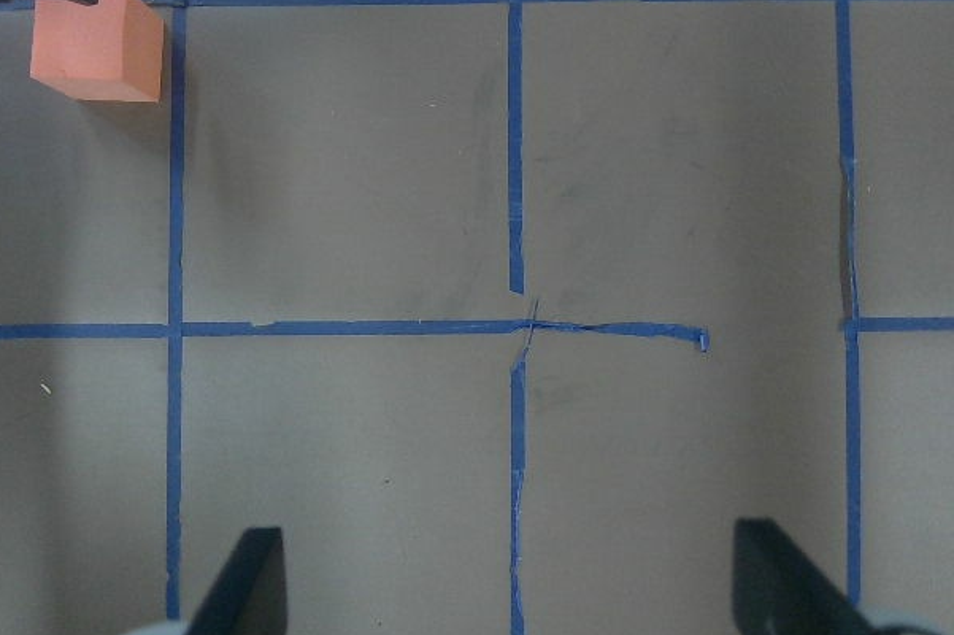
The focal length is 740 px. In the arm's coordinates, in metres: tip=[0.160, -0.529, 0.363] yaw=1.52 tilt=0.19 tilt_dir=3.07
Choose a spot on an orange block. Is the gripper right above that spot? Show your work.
Orange block: pixel (99, 51)
Where the gripper would land: (470, 403)
Offset right in the picture: about -0.235 m
Offset up in the picture: about 0.233 m
Picture right, in the arm's axes = (cos(yaw), sin(yaw)) = (cos(1.52), sin(1.52)) = (0.051, 0.999)
Picture up, in the arm's axes = (-sin(yaw), cos(yaw)) = (-0.999, 0.051)
Move = offset right * picture right + offset up * picture up = -0.235 * (0.051, 0.999) + 0.233 * (-0.999, 0.051) = (-0.245, -0.223) m
Goal = tip + move = (0.160, -0.529) + (-0.245, -0.223) = (-0.085, -0.752) m
Distance to move = sqrt((-0.245)^2 + (-0.223)^2) = 0.331 m
Lined up (within 0.02 m)? 0.331 >= 0.02, so no
